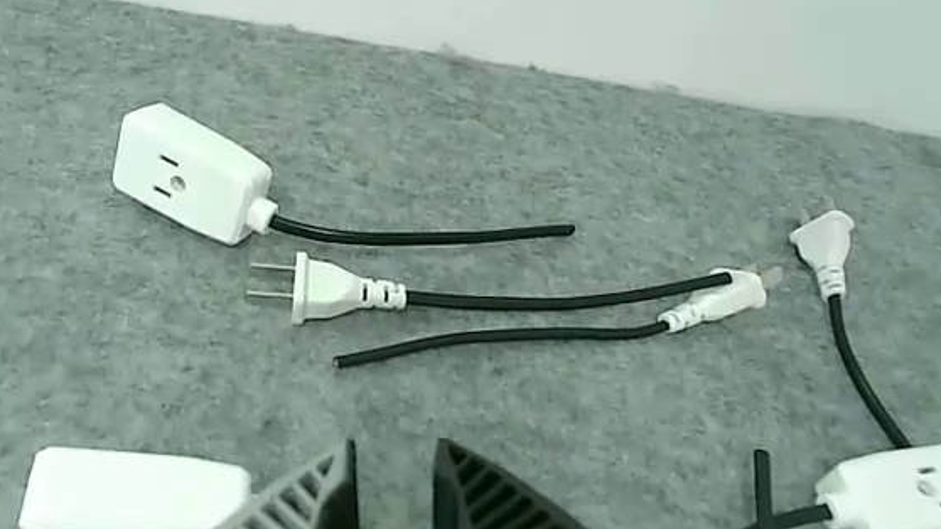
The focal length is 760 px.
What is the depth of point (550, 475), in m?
0.24
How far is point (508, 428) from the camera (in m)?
0.25
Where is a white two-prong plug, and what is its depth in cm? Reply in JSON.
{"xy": [326, 292], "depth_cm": 25.4}
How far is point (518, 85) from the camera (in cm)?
38.4
